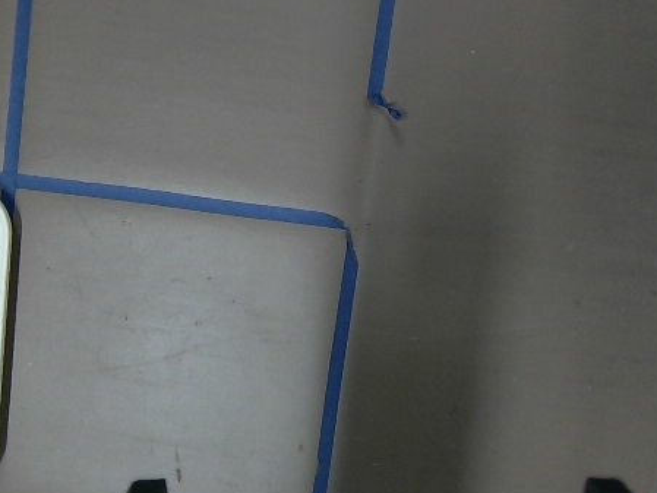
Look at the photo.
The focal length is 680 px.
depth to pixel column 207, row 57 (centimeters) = 45.6
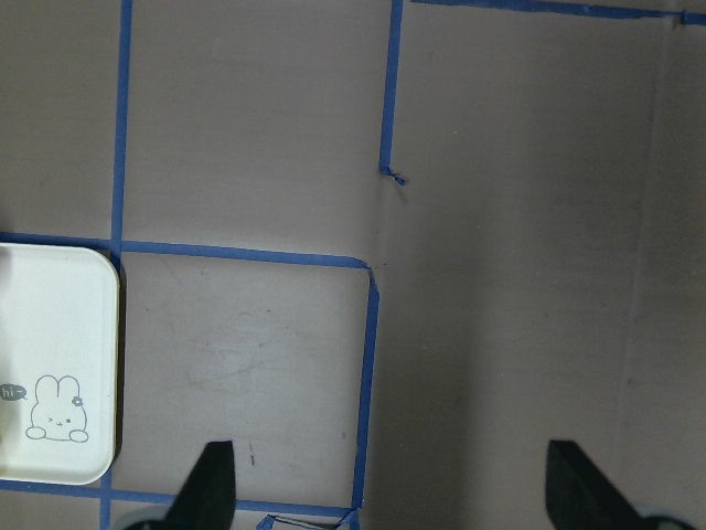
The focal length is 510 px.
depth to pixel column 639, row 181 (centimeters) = 46.4
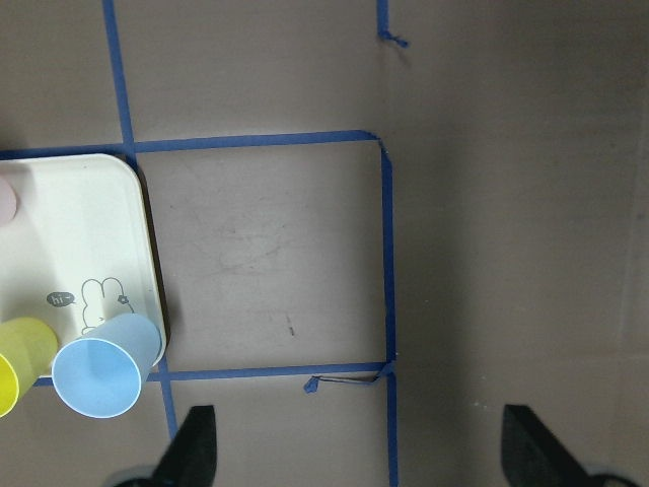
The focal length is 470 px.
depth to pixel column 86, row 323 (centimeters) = 48.5
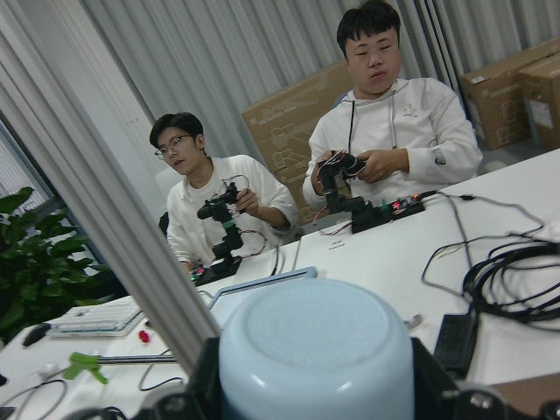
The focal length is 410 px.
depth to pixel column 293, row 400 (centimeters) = 10.1
